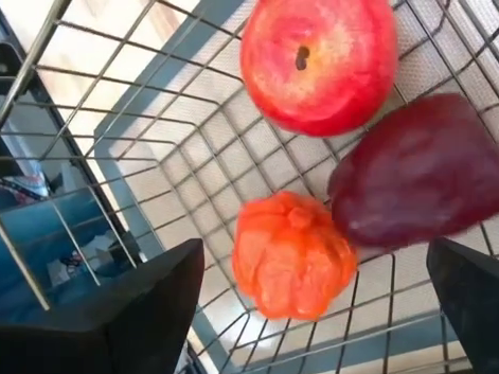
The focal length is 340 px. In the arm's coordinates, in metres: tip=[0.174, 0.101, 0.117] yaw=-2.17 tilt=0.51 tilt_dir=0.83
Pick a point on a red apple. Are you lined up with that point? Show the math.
Red apple: at (319, 61)
Spot straight below the gripper: (363, 203)
Offset right in the picture ~ -0.022 m
Offset up in the picture ~ 0.060 m
Picture right, in the arm's axes = (cos(yaw), sin(yaw)) = (cos(-2.17), sin(-2.17)) = (-0.564, -0.826)
Picture up, in the arm's axes = (-sin(yaw), cos(yaw)) = (0.826, -0.564)
Move = offset right * picture right + offset up * picture up = -0.022 * (-0.564, -0.826) + 0.060 * (0.826, -0.564) = (0.062, -0.016) m
Target = tip + move = (0.174, 0.101) + (0.062, -0.016) = (0.236, 0.085) m
Length of the move = sqrt(0.062**2 + (-0.016)**2) = 0.064 m
Lined up (within 0.02 m)? 0.064 >= 0.02, so no
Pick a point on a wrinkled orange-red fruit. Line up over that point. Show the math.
Wrinkled orange-red fruit: at (293, 260)
Spot straight below the gripper: (363, 203)
Offset right in the picture ~ -0.034 m
Offset up in the picture ~ -0.037 m
Picture right, in the arm's axes = (cos(yaw), sin(yaw)) = (cos(-2.17), sin(-2.17)) = (-0.564, -0.826)
Picture up, in the arm's axes = (-sin(yaw), cos(yaw)) = (0.826, -0.564)
Move = offset right * picture right + offset up * picture up = -0.034 * (-0.564, -0.826) + (-0.037) * (0.826, -0.564) = (-0.011, 0.049) m
Target = tip + move = (0.174, 0.101) + (-0.011, 0.049) = (0.163, 0.150) m
Length of the move = sqrt((-0.011)**2 + 0.049**2) = 0.050 m
Lined up before the move (within 0.02 m)? 0.050 >= 0.02, so no
